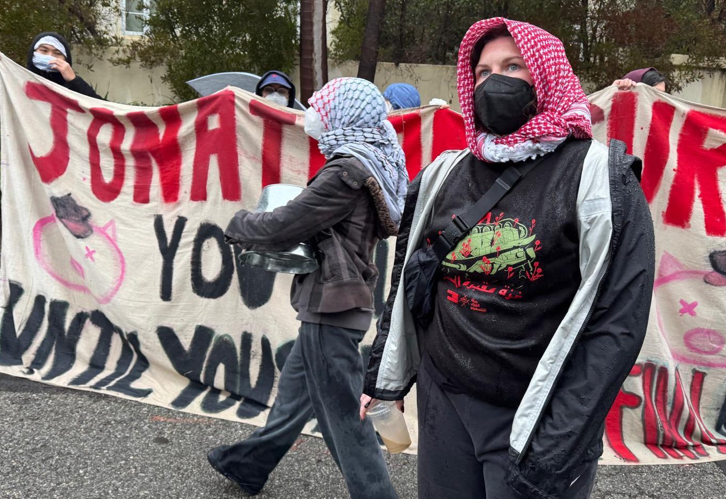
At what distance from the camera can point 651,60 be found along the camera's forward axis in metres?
11.0

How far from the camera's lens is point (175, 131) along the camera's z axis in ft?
13.9

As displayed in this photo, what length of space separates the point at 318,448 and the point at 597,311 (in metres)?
2.36

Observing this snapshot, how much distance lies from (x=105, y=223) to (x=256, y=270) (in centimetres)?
100

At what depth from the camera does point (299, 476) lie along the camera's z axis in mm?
3311

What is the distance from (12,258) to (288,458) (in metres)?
2.30

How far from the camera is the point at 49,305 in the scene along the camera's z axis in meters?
4.50

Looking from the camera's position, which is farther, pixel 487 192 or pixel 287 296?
pixel 287 296

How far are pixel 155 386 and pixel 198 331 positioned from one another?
1.33ft

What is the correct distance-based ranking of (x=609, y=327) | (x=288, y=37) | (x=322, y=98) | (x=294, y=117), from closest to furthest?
(x=609, y=327) < (x=322, y=98) < (x=294, y=117) < (x=288, y=37)

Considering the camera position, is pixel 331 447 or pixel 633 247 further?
pixel 331 447

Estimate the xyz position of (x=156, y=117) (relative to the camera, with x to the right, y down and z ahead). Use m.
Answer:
(-1.22, -0.78, 4.24)

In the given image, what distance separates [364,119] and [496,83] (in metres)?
0.94

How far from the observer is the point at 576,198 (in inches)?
61.8

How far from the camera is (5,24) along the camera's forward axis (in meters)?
10.1

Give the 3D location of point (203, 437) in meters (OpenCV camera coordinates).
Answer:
(-0.82, 0.97, 3.67)

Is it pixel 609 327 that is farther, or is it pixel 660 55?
pixel 660 55

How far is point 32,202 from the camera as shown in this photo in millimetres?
4444

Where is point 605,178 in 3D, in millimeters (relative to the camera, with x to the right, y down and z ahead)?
(531, -157, 1557)

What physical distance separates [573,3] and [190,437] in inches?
382

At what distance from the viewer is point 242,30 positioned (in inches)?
428

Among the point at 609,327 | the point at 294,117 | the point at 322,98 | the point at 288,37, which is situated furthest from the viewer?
the point at 288,37

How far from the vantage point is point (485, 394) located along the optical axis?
5.61 ft
